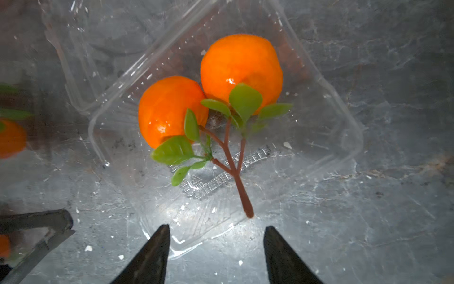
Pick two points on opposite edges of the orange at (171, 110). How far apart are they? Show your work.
True size ~ 4.5 cm
Edge pixels: (158, 81), (182, 135)
Apparent size = sqrt((182 - 158)**2 + (135 - 81)**2) = 59 px
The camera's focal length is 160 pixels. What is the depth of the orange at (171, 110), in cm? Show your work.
Distance from the camera = focal length * true size / apparent size = 160 * 4.5 / 59 = 12.2 cm
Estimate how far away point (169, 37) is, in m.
0.17
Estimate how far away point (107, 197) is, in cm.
20.5
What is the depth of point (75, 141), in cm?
20.7
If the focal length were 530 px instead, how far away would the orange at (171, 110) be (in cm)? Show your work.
Distance from the camera = focal length * true size / apparent size = 530 * 4.5 / 59 = 40.4 cm
